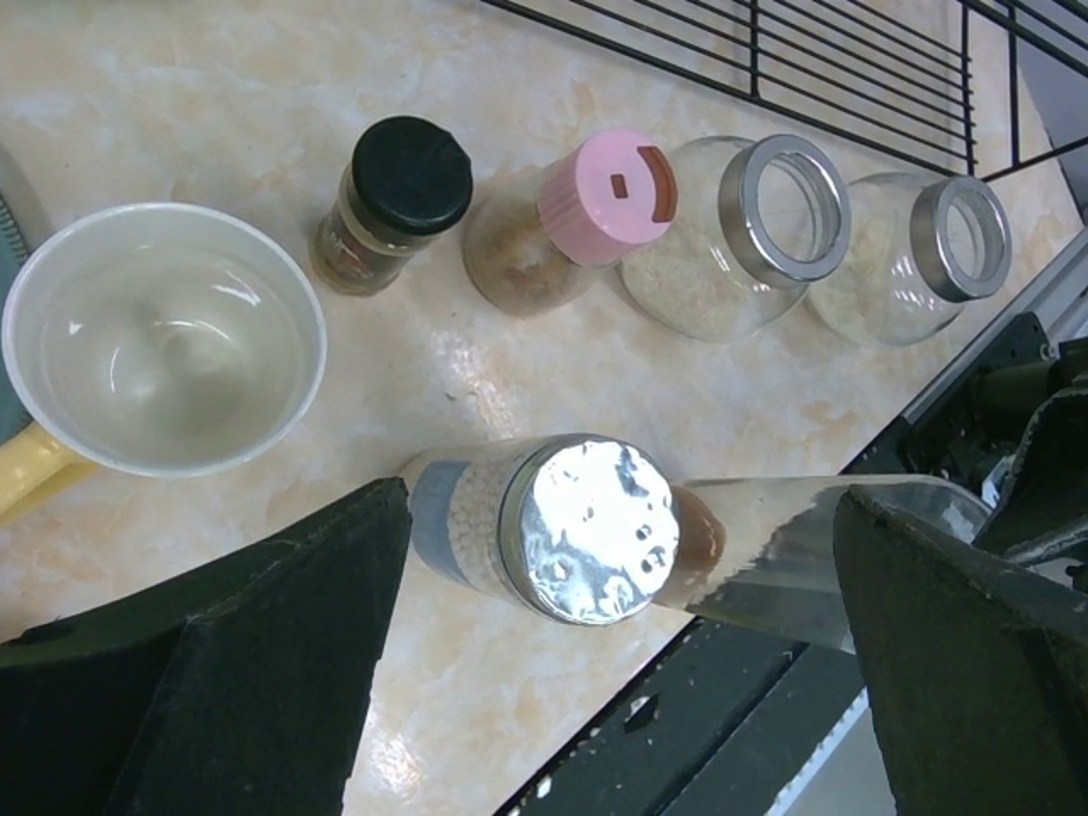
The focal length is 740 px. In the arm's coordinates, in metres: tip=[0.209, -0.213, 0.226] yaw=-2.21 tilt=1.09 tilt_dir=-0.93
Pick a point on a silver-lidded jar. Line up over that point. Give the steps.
Silver-lidded jar: pixel (587, 527)
Going straight down, the gripper lands at: (485, 507)
Gap right in the picture ≈ 0.027 m
Gap up in the picture ≈ -0.006 m
Picture right, in the arm's axes = (cos(yaw), sin(yaw)) = (cos(-2.21), sin(-2.21)) = (-0.597, -0.803)
Picture up, in the arm's axes = (-sin(yaw), cos(yaw)) = (0.803, -0.597)
Move = gap right × picture right + gap up × picture up = 0.027 × (-0.597, -0.803) + (-0.006) × (0.803, -0.597) = (-0.021, -0.018) m
Goal = tip + move = (0.209, -0.213) + (-0.021, -0.018) = (0.188, -0.231) m
Length of the move = √((-0.021)² + (-0.018)²) = 0.028 m
Lined up to begin with (within 0.02 m)? 0.028 ≥ 0.02, so no
